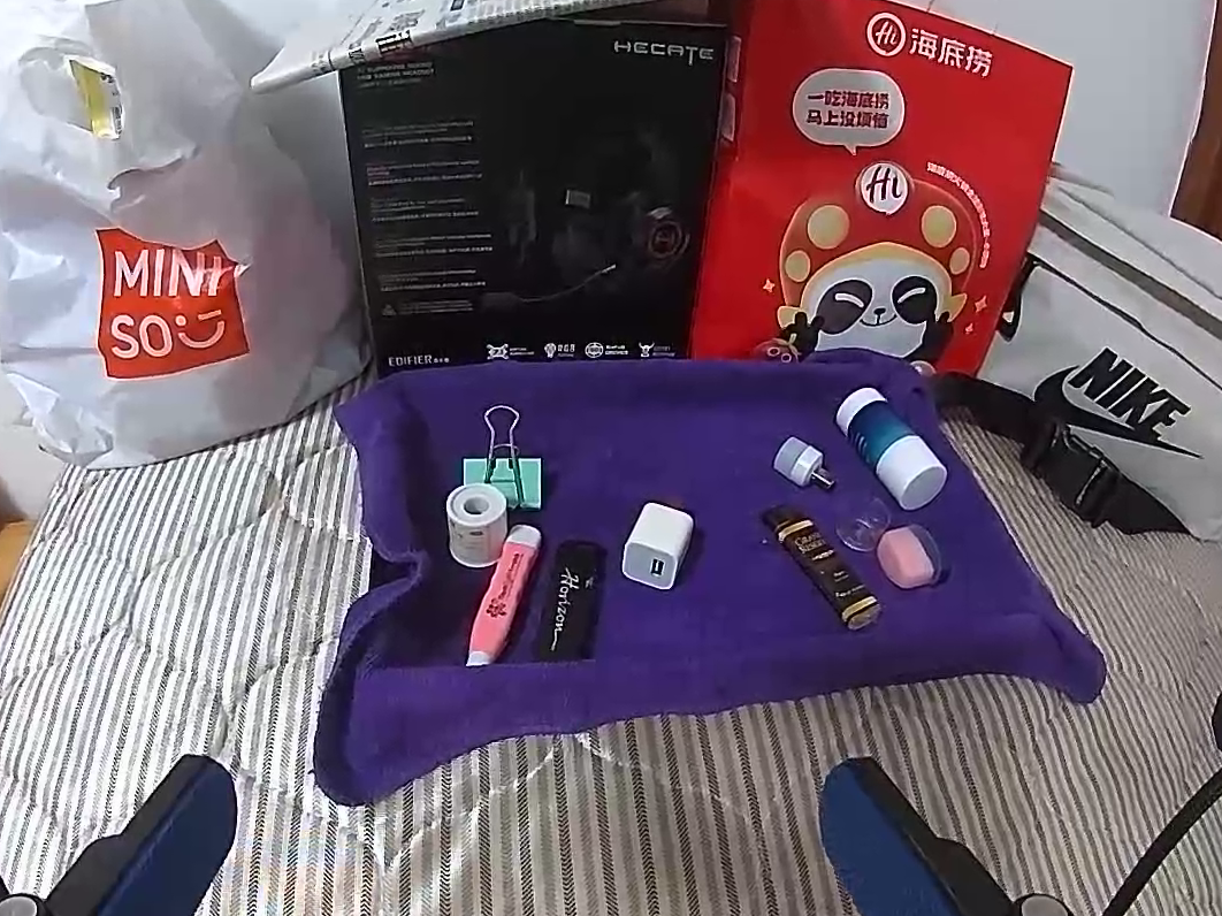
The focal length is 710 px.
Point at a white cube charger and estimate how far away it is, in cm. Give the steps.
Position in the image: (658, 546)
Endpoints: (642, 583), (671, 507)
Size in pixels = √((671 - 642)² + (583 - 507)²) = 81 px
Actual size ≈ 3.9 cm
Distance from the camera = focal length · actual size / size in pixels = 710 · 3.9 / 81 = 34.2 cm
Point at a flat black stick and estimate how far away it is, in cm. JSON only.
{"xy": [567, 597], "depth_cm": 31.9}
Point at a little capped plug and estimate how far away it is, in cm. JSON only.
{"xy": [801, 459], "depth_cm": 37.0}
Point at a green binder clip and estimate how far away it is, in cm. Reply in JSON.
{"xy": [501, 470], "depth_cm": 36.6}
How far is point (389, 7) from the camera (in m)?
0.284
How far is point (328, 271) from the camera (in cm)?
38.2
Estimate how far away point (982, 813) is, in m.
0.257
